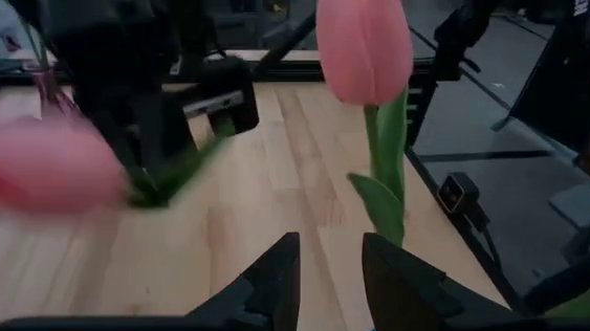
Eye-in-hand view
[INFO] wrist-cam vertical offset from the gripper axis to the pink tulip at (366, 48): 6 centimetres up
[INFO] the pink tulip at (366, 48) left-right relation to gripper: right
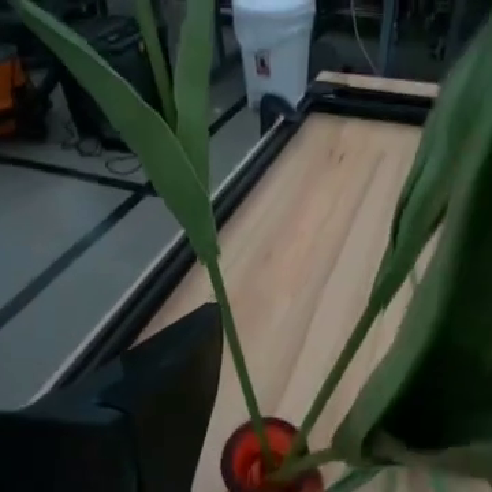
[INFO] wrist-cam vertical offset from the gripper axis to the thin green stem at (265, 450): 8 centimetres down
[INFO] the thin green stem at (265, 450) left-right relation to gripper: left
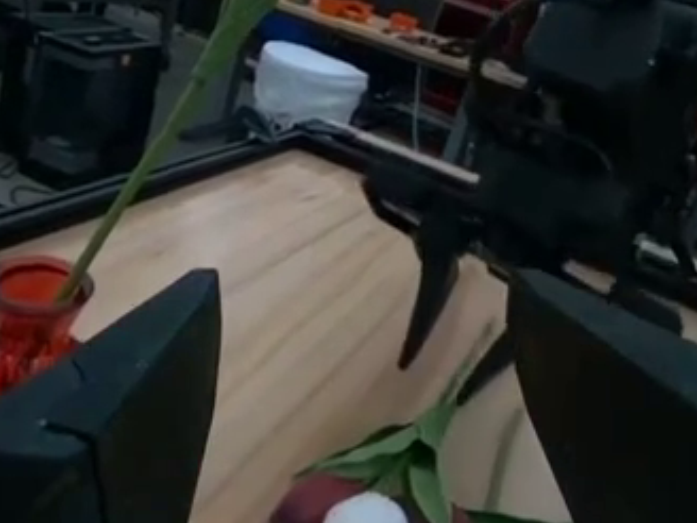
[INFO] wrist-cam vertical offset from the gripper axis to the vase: 7 centimetres down
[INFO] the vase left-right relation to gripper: left
